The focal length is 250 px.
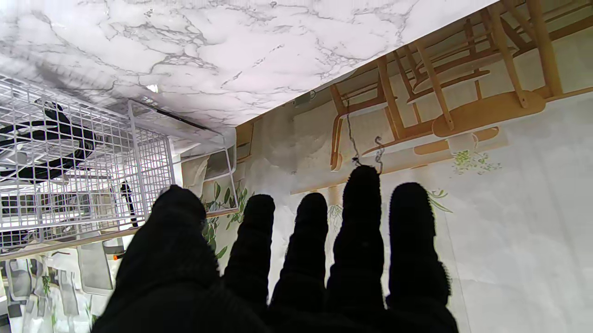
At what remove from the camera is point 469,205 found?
0.474 metres

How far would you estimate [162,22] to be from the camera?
23.0 centimetres

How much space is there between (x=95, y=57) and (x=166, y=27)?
8.6 centimetres

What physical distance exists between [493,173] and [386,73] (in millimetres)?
344

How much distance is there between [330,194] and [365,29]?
16.48 inches

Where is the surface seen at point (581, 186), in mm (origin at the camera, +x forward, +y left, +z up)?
(393, -463, -14)

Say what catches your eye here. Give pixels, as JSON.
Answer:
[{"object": "mesh drawer", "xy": [92, 171]}]

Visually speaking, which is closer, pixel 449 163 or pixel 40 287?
pixel 449 163

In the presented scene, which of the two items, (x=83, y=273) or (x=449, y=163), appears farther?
(x=83, y=273)

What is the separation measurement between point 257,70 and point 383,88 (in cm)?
41.0

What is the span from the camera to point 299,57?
33.2cm

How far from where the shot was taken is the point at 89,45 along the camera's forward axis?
238 mm

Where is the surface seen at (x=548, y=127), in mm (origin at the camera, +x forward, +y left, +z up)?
(433, -447, 86)

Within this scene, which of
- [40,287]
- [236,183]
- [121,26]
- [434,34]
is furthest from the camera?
[40,287]

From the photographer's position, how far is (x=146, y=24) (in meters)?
0.227

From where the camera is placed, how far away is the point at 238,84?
1.224 feet

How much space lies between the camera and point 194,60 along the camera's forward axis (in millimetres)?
294

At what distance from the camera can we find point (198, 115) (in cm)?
45.1
